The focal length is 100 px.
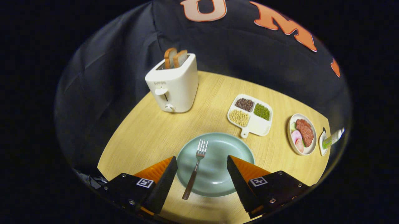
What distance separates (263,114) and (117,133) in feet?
1.908

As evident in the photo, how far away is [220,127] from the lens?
0.322 metres

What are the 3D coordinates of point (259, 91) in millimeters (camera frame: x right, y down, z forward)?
(279, -135, 433)

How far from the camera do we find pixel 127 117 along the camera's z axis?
14.17 inches

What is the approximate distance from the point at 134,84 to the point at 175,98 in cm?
63.0

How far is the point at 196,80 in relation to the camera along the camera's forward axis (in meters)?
0.386

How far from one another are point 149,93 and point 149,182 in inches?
18.90

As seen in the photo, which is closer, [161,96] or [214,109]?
[161,96]

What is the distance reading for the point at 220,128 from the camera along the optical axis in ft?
1.050

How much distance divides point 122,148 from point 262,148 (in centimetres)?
47.9

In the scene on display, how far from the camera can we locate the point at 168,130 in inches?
12.68

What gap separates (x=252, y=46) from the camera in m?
0.327

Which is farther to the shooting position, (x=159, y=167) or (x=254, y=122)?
(x=254, y=122)

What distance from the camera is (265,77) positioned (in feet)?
1.472

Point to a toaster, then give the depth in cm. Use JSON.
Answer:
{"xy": [174, 85], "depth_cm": 24.3}

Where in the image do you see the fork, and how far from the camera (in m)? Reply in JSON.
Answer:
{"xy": [196, 167], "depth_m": 0.233}

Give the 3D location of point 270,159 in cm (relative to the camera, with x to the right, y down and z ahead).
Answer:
(21.2, 15.7, 23.6)

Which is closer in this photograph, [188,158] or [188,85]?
[188,158]

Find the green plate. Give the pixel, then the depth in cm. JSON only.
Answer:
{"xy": [227, 149], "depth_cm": 26.6}

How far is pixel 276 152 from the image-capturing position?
246mm
